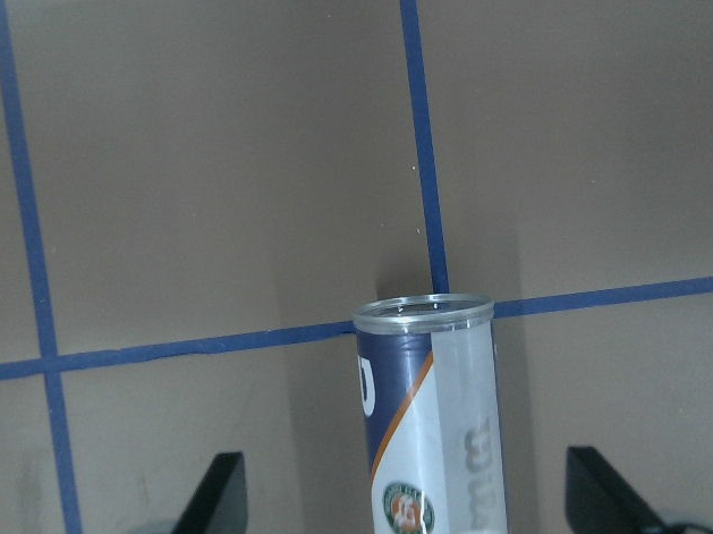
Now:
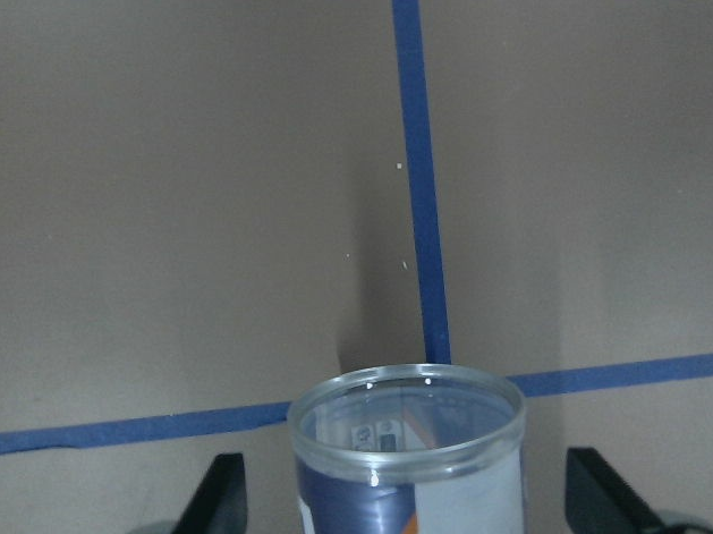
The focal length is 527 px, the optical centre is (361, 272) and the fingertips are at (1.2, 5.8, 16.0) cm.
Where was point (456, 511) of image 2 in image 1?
[454, 349]
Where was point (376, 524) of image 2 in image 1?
[409, 357]
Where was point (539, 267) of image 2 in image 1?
[504, 233]
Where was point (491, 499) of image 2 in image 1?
[474, 345]
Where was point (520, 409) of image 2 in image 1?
[491, 301]
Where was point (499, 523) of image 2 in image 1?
[479, 358]
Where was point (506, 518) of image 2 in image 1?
[483, 358]
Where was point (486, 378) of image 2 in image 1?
[471, 297]
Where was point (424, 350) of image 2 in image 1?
[432, 287]
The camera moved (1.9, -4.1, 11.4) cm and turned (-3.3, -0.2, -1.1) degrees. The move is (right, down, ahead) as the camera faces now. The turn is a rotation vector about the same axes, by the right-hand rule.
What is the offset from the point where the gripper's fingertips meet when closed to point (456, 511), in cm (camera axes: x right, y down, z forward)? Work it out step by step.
Same point in image 1: (454, 349)
Lens distortion: small
Corrected for the turn = (454, 349) rotated by (3.3, 0.2, 1.1) degrees = (454, 320)
Shift in y = 320 - 511 = -191 px
Pixels from centre = 320 - 272 = 48 px
Depth = (focal length * move down - pixels from centre * move ahead) / shift = (527 * (-4.1) - 48 * 11.4) / (-191) = (-2160.7 - 547.2) / (-191) = -2707.9 / (-191) = 14.2 cm
Right of the camera = (x - centre x) * depth / focal length = (456 - 361) * 14.2 / 527 = 2.6 cm
Down from the camera = (y - centre y) * depth / focal length = (511 - 272) * 14.2 / 527 = 6.4 cm
Offset = (right, down, depth) - fingertips = (2.6, 6.4, 14.2) - (1.2, 5.8, 16.0) = (1.4, 0.6, -1.8) cm
Would the fingertips close on that exact spot? yes
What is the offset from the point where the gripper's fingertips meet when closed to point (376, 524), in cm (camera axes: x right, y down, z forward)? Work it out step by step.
Same point in image 1: (409, 357)
Lens distortion: small
Corrected for the turn = (409, 357) rotated by (3.3, 0.2, 1.1) degrees = (409, 327)
Shift in y = 327 - 524 = -197 px
Pixels from centre = 327 - 272 = 55 px
Depth = (focal length * move down - pixels from centre * move ahead) / shift = (527 * (-4.1) - 55 * 11.4) / (-197) = (-2160.7 - 627) / (-197) = -2787.7 / (-197) = 14.2 cm
Right of the camera = (x - centre x) * depth / focal length = (376 - 361) * 14.2 / 527 = 0.4 cm
Down from the camera = (y - centre y) * depth / focal length = (524 - 272) * 14.2 / 527 = 6.8 cm
Offset = (right, down, depth) - fingertips = (0.4, 6.8, 14.2) - (1.2, 5.8, 16.0) = (-0.8, 1.0, -1.8) cm
Would the fingertips close on that exact spot? yes
